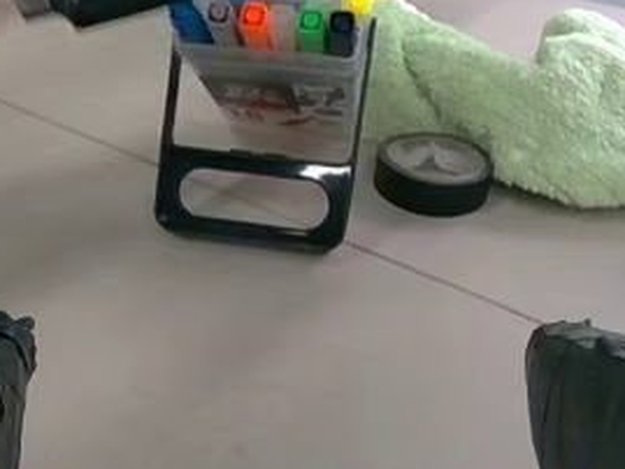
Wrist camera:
The scene depth at the small black cap-like disc is 375 mm.
Width-wise, the small black cap-like disc comes in at 47 mm.
From the viewpoint of this photo, the green cloth is 377 mm away.
A straight line from the pen holder to the green cloth would be 116 mm long.
